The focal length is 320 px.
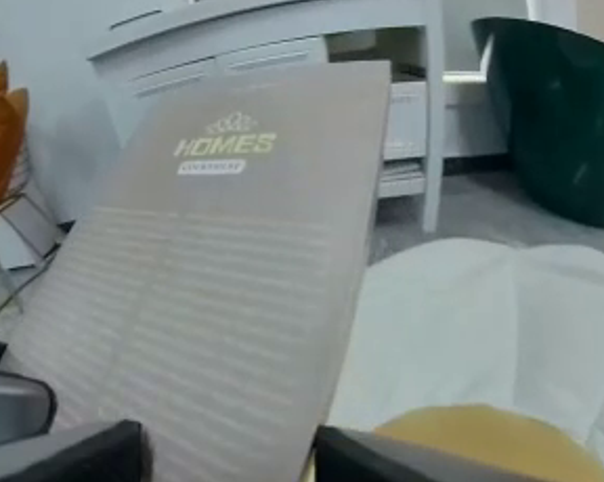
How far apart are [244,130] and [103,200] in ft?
0.24

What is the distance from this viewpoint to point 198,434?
0.275ft

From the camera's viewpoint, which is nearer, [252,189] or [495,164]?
[252,189]

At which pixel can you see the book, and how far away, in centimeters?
(202, 300), 10.5 centimeters

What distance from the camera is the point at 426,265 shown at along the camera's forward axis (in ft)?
1.85

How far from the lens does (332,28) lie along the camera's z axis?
772 millimetres

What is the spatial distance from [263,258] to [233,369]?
3.9cm

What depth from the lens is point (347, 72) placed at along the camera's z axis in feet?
0.49

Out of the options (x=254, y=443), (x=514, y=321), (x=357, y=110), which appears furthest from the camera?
(x=514, y=321)

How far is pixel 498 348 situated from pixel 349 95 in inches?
18.33

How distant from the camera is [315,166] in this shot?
126 millimetres

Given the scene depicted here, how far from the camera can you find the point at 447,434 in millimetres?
349

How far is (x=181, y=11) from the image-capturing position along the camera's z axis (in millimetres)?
673

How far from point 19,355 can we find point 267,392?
13.3 centimetres

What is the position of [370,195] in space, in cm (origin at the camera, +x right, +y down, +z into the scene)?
(2.5, -1.7, 11.9)

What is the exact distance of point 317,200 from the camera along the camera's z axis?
0.391ft

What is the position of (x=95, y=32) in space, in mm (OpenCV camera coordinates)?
(-796, -901, 1030)

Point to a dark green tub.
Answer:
(581, 112)

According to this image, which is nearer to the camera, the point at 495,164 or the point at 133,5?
the point at 133,5
